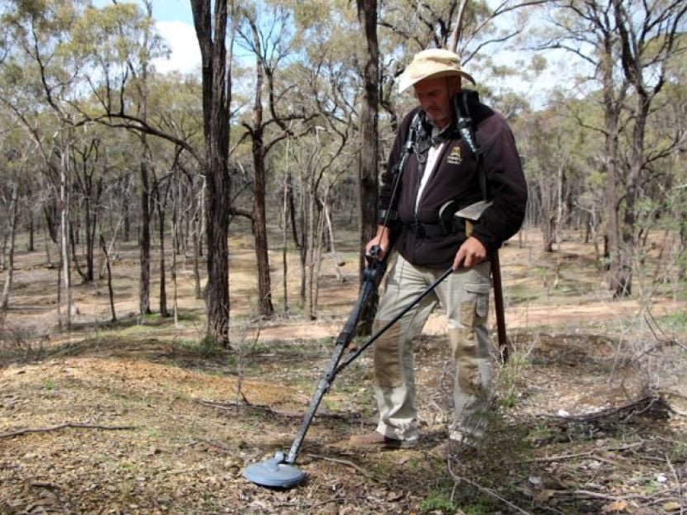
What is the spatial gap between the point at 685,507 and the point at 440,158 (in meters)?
1.78

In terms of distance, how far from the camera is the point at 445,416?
3097 mm

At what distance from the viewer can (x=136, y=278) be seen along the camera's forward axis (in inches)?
1383

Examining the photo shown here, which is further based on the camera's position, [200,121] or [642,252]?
[200,121]

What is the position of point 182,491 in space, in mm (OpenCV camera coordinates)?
(-630, 915, 2380)

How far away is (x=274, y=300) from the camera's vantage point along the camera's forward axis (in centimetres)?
2958

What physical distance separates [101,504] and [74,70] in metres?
20.4

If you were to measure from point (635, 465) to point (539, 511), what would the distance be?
77 centimetres

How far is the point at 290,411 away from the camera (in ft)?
12.8

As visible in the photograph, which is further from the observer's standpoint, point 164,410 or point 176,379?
point 176,379

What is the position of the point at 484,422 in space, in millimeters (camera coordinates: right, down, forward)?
(600, 702, 2581)

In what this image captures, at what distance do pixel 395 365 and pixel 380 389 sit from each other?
0.16 meters

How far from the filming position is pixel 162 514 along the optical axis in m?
2.19

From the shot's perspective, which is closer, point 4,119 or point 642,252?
point 642,252

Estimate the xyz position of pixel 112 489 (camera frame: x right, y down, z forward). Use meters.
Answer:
(-0.88, 0.89, 2.33)

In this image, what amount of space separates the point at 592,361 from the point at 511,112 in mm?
23119

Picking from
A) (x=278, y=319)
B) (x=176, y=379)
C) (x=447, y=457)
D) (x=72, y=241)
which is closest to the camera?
(x=447, y=457)

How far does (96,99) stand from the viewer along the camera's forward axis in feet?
76.9

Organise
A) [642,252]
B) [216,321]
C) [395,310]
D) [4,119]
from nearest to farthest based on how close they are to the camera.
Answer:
[395,310]
[642,252]
[216,321]
[4,119]

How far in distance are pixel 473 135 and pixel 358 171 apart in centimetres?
480

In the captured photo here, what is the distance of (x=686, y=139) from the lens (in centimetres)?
1972

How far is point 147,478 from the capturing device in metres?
2.45

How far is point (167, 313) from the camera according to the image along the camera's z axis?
2442cm
